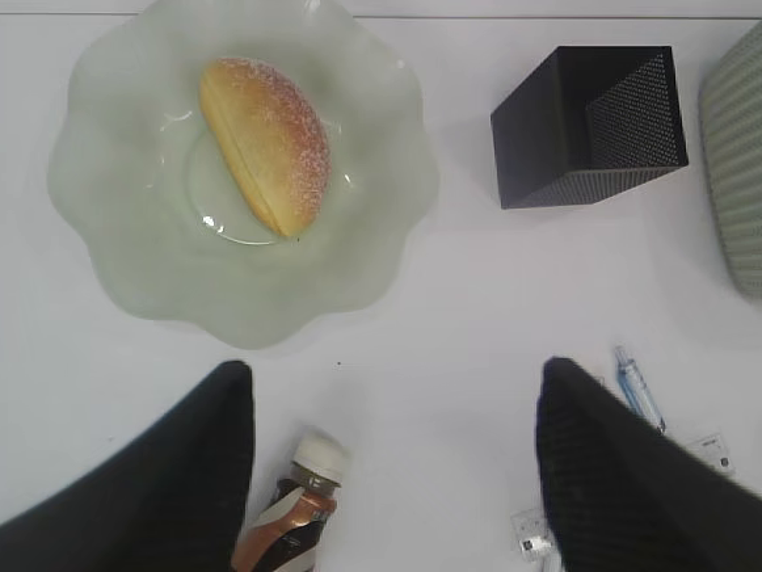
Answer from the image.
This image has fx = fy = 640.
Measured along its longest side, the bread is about 11.1 centimetres.
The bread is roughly 6.2 centimetres across.
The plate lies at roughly 36.8 centimetres from the camera.
